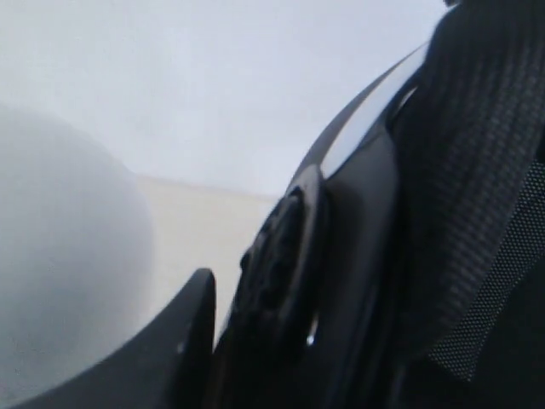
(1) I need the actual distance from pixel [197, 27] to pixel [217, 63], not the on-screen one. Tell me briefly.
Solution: Around 0.051 m.
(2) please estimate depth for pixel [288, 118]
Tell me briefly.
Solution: Close to 0.598 m.
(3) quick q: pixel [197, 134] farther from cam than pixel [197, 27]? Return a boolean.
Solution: True
